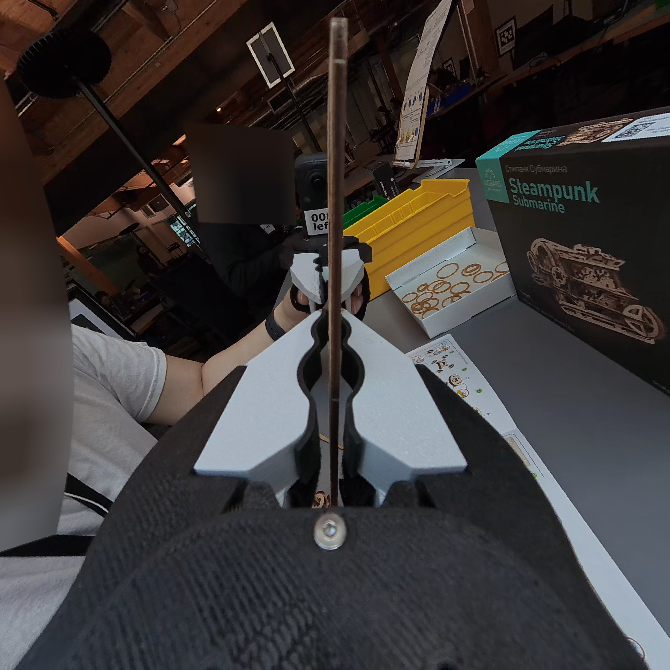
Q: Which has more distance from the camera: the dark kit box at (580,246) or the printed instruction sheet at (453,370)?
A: the printed instruction sheet
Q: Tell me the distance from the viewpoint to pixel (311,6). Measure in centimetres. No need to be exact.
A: approx. 369 centimetres
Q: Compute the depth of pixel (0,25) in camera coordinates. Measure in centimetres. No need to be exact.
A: approx. 266 centimetres
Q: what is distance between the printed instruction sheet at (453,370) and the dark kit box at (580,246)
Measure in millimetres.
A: approx. 145 millimetres
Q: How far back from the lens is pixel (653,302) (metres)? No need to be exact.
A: approx. 0.16 metres
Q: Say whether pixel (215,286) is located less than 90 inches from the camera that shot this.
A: yes
